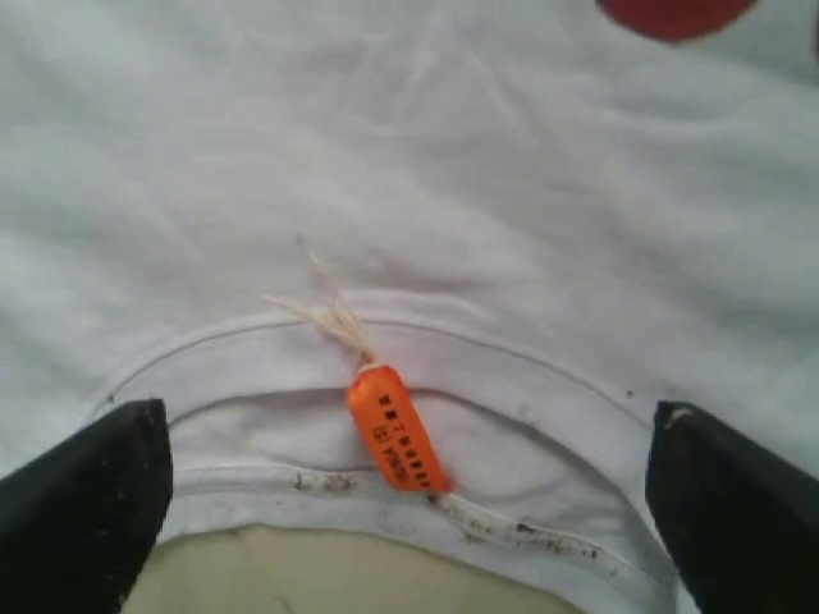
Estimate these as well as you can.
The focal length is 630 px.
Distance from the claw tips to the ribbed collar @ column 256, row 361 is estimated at 0.067 m.
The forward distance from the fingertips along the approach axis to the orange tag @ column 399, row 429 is 0.034 m.
